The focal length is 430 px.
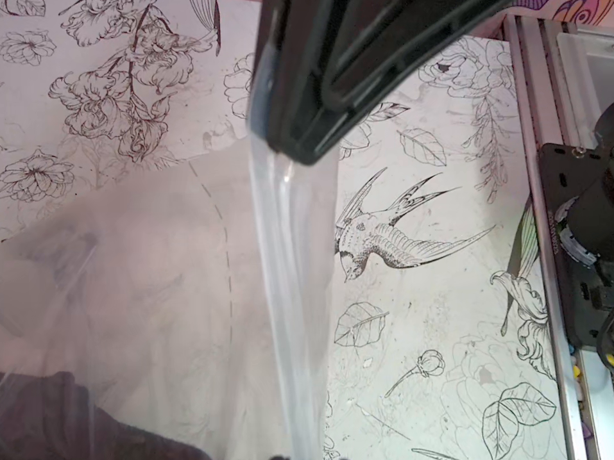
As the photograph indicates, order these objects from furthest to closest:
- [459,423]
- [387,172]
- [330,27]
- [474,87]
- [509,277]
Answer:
[474,87], [387,172], [509,277], [459,423], [330,27]

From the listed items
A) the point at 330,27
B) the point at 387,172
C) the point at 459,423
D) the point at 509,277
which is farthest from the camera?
the point at 387,172

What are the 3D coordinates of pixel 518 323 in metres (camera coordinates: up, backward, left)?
(-0.072, -0.346, -0.173)

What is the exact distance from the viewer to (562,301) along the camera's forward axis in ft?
1.159

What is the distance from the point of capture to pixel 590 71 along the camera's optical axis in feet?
1.653

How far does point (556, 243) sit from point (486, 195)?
0.239ft

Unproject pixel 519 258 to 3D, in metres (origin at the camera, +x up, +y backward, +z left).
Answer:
(-0.024, -0.377, -0.188)

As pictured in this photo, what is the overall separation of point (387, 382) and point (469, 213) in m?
0.172

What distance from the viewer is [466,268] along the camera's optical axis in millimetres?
370

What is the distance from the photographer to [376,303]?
1.149 ft

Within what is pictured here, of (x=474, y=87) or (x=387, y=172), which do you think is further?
(x=474, y=87)

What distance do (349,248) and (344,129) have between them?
283 mm

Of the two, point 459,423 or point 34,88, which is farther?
point 34,88

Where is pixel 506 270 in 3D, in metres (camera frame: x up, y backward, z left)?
(-0.033, -0.370, -0.174)

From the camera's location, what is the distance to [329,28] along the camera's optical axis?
0.276 feet

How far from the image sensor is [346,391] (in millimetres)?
314

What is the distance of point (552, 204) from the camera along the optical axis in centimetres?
39.6

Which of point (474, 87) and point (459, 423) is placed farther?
point (474, 87)

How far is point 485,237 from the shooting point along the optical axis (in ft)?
1.268

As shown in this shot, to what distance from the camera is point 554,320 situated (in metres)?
0.348

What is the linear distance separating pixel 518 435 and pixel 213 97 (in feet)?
1.308
